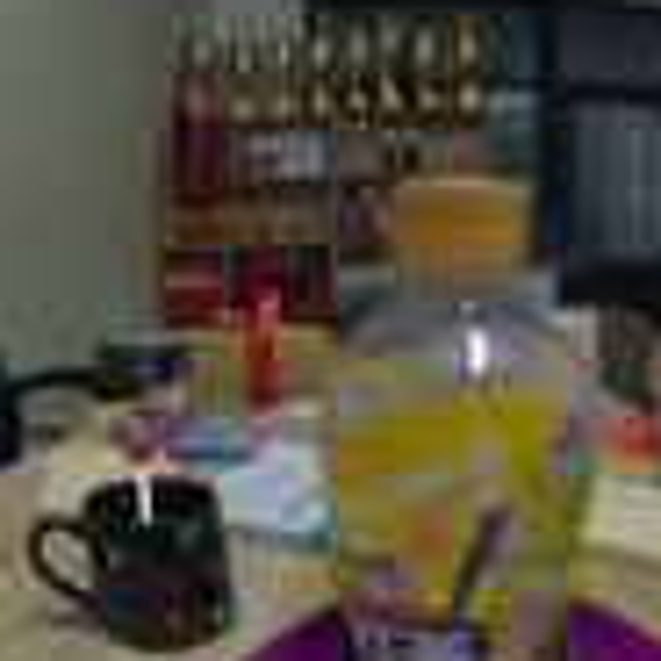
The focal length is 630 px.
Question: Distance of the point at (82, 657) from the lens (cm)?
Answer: approximately 29.8 cm

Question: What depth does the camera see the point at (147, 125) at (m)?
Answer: approximately 3.194 m

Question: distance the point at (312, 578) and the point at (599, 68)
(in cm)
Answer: approximately 371.7 cm

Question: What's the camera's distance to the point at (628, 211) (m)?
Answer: approximately 3.350 m

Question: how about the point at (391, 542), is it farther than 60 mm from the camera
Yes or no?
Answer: yes

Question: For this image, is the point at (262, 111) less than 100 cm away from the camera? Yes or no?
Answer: no

